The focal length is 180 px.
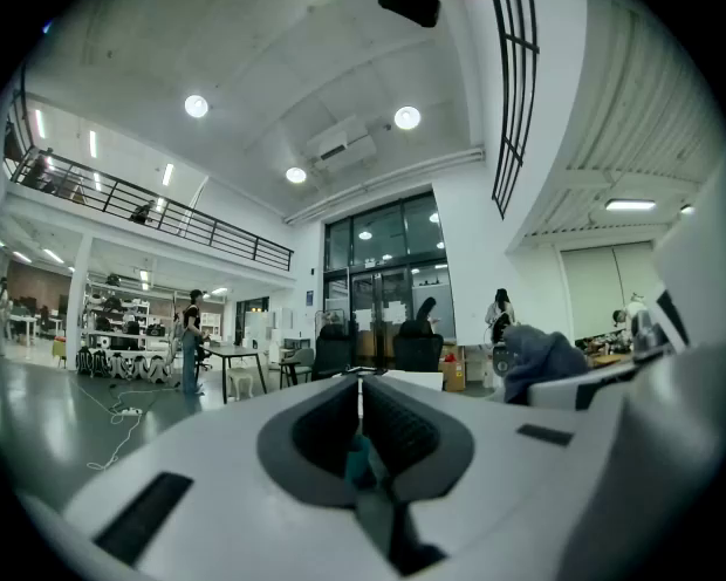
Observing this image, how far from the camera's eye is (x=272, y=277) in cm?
475.9

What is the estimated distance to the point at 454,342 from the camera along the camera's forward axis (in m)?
3.19

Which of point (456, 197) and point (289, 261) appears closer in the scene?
point (456, 197)

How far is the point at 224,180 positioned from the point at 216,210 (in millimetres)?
853

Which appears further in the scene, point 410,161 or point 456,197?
point 410,161

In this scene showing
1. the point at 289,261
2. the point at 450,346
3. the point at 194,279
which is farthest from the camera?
the point at 289,261

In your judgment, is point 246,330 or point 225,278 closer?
point 225,278

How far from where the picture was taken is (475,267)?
322.7 cm

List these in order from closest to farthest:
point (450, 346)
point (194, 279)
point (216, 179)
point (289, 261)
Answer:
point (450, 346), point (216, 179), point (194, 279), point (289, 261)

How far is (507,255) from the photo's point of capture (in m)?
2.94

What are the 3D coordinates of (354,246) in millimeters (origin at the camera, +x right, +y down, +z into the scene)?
(-258, -1297, 5110)

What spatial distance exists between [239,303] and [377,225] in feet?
20.24

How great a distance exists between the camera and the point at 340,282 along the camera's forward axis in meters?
5.07

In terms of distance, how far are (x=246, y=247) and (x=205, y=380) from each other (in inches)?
134.13

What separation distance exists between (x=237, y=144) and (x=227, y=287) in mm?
4195

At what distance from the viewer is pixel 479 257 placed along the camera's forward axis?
126.75 inches

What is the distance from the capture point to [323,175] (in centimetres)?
474.9

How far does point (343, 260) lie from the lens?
16.974 feet

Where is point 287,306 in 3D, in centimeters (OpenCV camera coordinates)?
(-242.6, 51.2, 540.8)

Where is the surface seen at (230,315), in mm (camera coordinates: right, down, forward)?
(-5366, 1029, 6114)

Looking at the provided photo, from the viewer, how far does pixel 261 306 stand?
6054 millimetres

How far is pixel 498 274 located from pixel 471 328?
1.19 meters

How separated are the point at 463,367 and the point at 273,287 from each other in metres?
5.42
